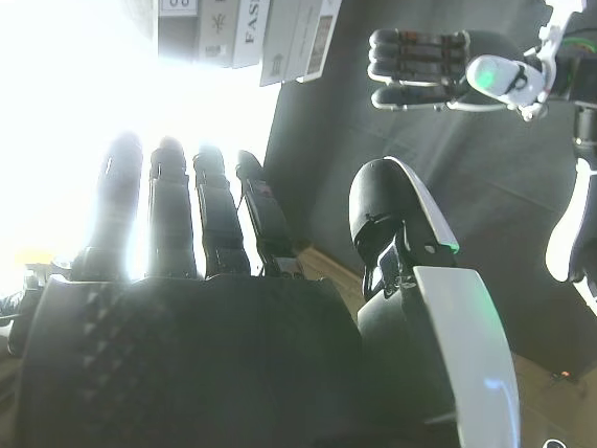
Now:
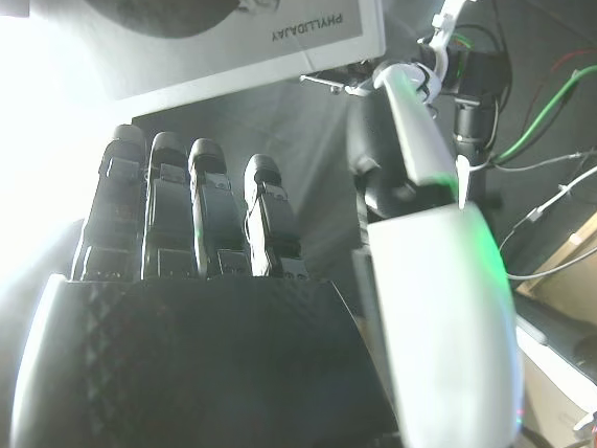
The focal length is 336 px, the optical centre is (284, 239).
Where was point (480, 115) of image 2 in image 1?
out of view
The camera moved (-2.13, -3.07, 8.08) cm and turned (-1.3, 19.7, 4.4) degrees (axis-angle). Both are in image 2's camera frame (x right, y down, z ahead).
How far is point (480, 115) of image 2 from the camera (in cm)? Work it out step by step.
Same point in image 1: out of view, so can't triangulate
Depth ≈ 43.4 cm
